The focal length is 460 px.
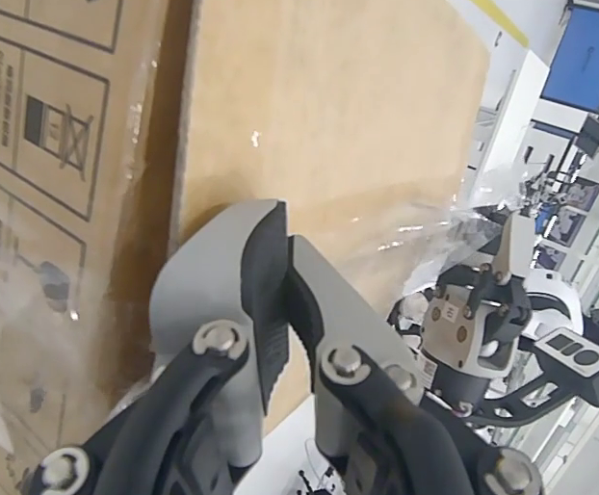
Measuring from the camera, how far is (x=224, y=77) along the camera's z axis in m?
0.102

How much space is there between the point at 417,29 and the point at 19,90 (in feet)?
0.505

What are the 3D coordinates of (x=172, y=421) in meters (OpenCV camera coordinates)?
(-0.021, 0.029, 0.075)

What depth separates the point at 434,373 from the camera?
346mm

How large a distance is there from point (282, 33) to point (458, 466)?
0.334 ft

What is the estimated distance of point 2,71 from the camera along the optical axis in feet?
0.387

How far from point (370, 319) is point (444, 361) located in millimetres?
264

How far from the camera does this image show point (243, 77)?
107 mm

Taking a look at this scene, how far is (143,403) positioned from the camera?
7.8cm

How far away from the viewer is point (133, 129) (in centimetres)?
9.8

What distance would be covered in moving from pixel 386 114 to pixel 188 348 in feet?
0.456

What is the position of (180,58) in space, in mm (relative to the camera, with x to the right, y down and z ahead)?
(-25, -40, 96)

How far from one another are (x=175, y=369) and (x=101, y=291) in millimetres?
43

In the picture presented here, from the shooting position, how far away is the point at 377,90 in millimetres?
175

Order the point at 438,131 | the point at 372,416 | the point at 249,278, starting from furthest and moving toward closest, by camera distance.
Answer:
the point at 438,131
the point at 249,278
the point at 372,416

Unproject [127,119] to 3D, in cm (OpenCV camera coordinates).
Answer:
(-3.7, -2.8, 9.8)

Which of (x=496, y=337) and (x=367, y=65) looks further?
(x=496, y=337)

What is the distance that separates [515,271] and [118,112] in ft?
0.975

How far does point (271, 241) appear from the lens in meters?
0.111

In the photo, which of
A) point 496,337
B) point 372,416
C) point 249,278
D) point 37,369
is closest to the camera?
point 372,416

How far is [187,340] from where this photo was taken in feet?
0.312

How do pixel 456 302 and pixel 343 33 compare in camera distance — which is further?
pixel 456 302

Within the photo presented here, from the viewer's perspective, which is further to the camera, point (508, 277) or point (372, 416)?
point (508, 277)
